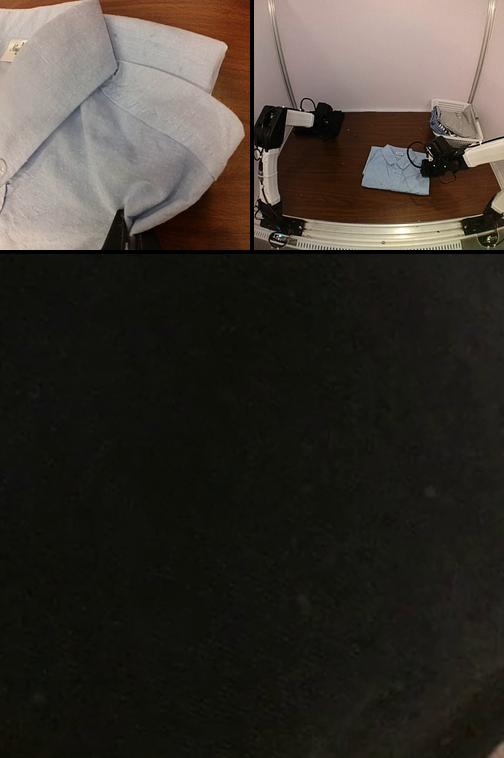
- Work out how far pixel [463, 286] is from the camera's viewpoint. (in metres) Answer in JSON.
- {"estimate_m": 0.097}
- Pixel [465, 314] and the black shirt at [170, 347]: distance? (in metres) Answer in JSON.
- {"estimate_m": 0.043}
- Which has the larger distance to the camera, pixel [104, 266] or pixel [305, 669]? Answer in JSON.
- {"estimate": "pixel [305, 669]"}
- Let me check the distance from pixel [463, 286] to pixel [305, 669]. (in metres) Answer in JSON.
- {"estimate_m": 0.056}
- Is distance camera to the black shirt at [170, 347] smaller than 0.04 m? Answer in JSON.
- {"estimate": false}
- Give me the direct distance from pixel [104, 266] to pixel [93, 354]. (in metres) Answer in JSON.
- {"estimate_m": 0.010}
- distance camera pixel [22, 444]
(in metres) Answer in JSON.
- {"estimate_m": 0.075}
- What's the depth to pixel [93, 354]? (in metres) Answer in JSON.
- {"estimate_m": 0.077}
